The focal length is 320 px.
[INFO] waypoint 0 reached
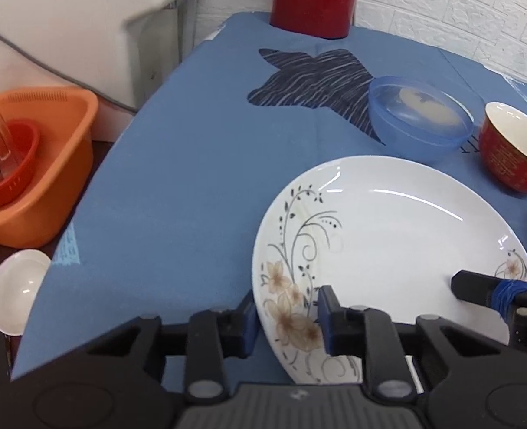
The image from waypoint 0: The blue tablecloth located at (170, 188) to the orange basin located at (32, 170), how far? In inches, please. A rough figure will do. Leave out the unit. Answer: 15
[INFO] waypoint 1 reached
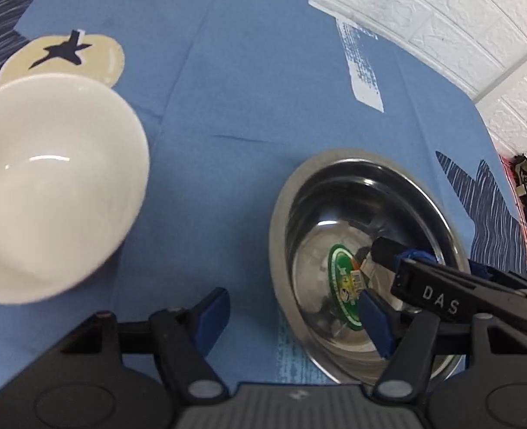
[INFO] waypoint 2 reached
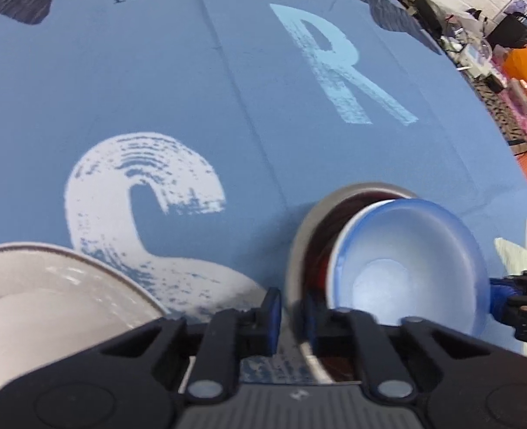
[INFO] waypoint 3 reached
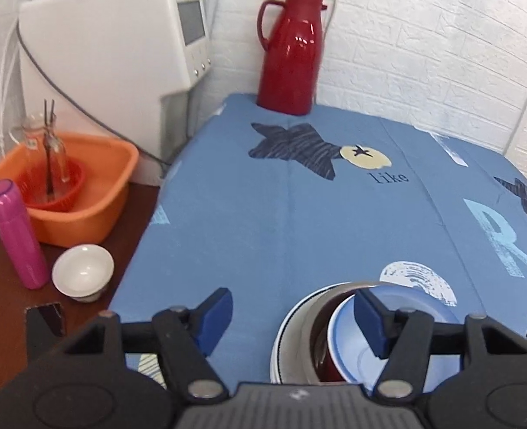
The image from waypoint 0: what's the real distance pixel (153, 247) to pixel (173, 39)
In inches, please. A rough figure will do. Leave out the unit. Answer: 21
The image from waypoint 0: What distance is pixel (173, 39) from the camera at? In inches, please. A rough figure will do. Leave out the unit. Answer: 22
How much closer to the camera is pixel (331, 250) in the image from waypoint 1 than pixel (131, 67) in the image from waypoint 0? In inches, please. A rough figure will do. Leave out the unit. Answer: 10
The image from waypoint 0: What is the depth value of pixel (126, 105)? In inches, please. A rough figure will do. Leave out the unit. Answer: 19
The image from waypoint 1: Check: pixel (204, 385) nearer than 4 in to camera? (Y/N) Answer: Y
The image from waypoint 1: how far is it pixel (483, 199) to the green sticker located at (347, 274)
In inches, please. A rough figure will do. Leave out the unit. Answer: 10
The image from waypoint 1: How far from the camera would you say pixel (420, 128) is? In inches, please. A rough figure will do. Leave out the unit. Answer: 13
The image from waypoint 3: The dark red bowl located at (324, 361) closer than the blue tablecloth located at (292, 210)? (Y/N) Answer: Y
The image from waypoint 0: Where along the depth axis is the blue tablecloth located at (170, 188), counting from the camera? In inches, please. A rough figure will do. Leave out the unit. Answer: 9
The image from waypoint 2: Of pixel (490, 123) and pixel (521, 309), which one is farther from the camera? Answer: pixel (490, 123)
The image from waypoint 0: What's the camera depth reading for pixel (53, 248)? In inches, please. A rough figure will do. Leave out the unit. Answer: 15
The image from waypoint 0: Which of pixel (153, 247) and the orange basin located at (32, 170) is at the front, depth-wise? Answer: pixel (153, 247)
